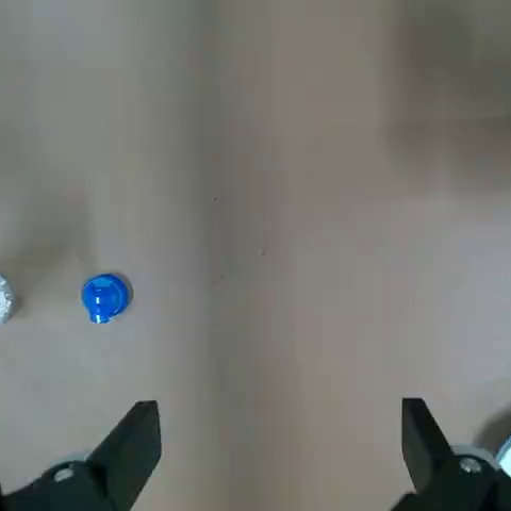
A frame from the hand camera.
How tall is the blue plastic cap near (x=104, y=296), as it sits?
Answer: Its top is 3.2 cm up.
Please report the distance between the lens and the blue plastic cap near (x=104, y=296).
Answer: 58.2 cm, roughly.
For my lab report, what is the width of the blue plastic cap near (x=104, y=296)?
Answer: 5.9 cm
